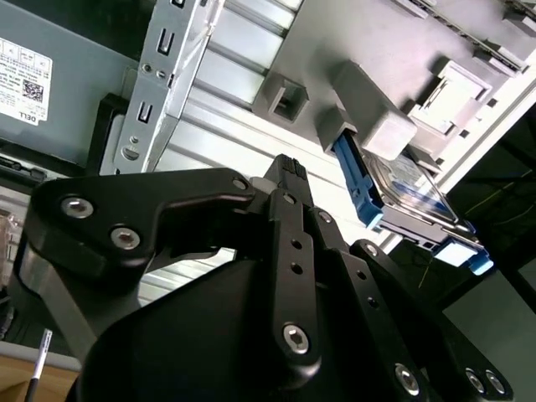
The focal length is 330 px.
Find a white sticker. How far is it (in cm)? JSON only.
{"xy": [25, 69], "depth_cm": 17.2}
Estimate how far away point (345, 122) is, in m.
0.313
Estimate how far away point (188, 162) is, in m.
0.387
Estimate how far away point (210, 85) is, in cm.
33.5
